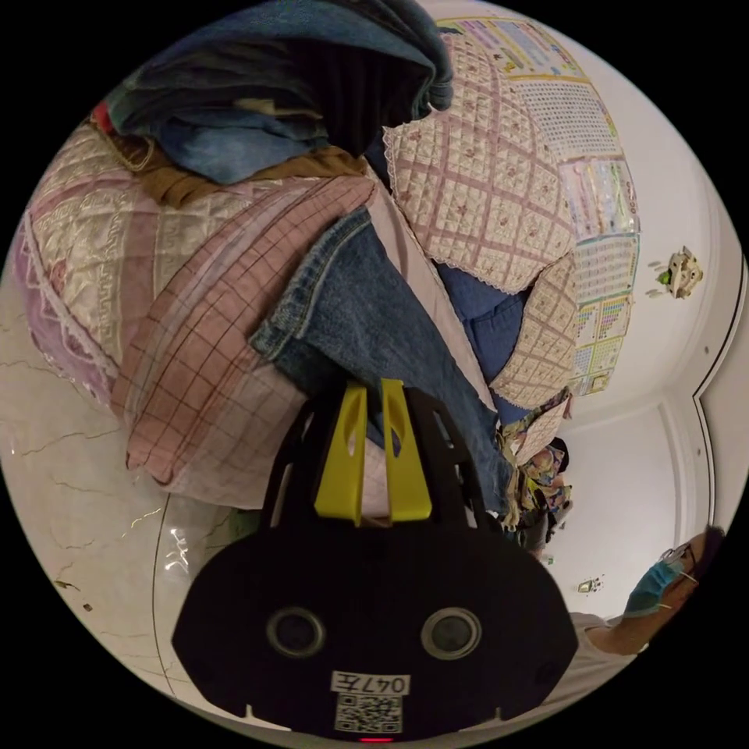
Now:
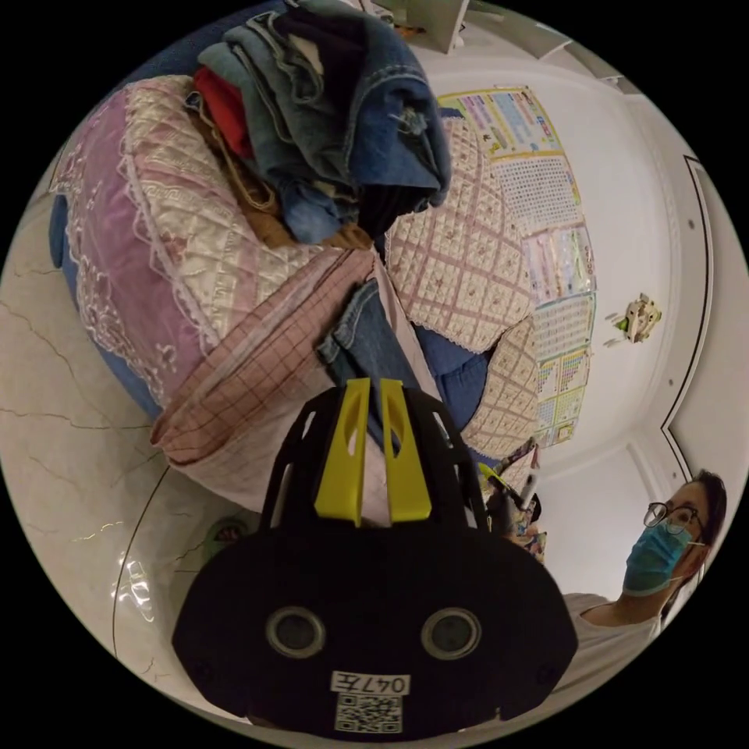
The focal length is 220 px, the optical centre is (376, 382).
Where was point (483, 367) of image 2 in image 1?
[518, 310]
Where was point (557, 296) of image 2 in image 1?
[599, 232]
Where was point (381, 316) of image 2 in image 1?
[377, 258]
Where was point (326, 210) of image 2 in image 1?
[262, 130]
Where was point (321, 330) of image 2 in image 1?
[262, 305]
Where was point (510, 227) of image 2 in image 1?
[543, 148]
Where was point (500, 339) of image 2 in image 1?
[538, 277]
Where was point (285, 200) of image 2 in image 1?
[164, 142]
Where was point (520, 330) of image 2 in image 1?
[560, 268]
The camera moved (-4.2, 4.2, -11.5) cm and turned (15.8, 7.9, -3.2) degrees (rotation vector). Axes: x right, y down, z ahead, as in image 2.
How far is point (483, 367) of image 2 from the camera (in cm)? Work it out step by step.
Same point in image 1: (518, 310)
Lens distortion: too large to triangulate
Estimated depth: about 115.1 cm
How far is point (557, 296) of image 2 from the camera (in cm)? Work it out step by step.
Same point in image 1: (599, 232)
Lens distortion: too large to triangulate
Estimated depth: about 125.9 cm
